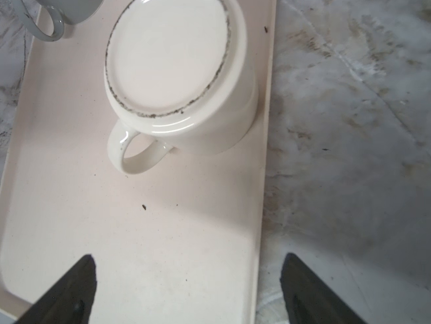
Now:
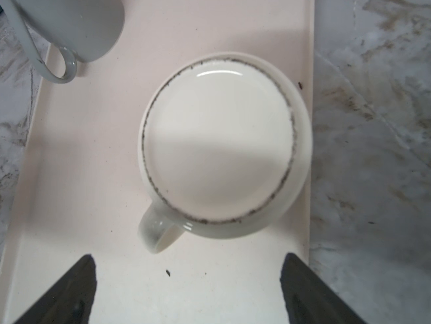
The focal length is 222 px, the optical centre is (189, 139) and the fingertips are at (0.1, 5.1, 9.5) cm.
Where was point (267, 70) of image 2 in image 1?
out of view
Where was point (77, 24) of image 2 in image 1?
out of view
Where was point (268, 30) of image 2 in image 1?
out of view
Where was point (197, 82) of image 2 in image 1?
[153, 2]
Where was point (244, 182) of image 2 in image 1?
[186, 79]
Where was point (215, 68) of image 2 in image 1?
out of view
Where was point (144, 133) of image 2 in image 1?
[107, 51]
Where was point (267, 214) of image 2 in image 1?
[204, 103]
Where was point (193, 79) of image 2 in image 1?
[149, 0]
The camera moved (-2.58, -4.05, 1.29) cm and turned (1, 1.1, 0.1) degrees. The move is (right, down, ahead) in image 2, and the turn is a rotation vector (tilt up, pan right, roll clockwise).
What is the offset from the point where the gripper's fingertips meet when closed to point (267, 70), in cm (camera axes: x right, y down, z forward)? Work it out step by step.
In image 1: out of view, so can't triangulate
Depth ≈ 9.8 cm
Right of the camera ≈ 3.4 cm
Down from the camera ≈ -2.8 cm
Offset = (right, down, depth) − fingertips = (3.4, -2.8, 9.8) − (0.1, 5.1, 9.5) = (3.3, -7.9, 0.3) cm
If I closed now, would that point be between the fingertips? no
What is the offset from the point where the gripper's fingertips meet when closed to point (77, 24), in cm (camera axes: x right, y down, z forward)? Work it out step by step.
In image 1: out of view, so can't triangulate
Depth ≈ 20.0 cm
Right of the camera ≈ -10.1 cm
Down from the camera ≈ -9.7 cm
Offset = (right, down, depth) − fingertips = (-10.1, -9.7, 20.0) − (0.1, 5.1, 9.5) = (-10.2, -14.8, 10.5) cm
If I closed now, would that point be between the fingertips? no
